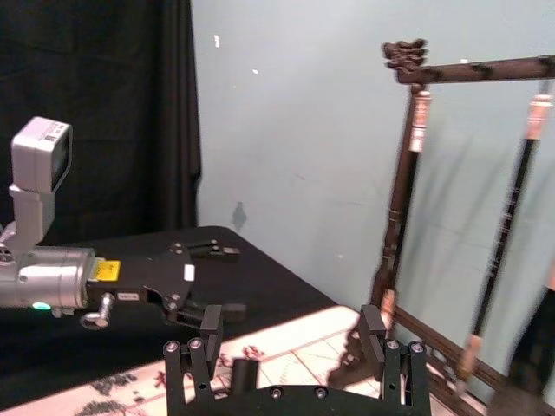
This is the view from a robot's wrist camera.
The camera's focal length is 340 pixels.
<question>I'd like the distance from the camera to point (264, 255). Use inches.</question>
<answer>29.0</answer>
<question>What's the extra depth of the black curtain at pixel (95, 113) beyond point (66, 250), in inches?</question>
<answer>20.4</answer>
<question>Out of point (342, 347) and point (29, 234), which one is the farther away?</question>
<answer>point (342, 347)</answer>
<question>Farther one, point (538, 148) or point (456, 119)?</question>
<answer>point (456, 119)</answer>
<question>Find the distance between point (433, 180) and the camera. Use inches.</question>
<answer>16.3</answer>
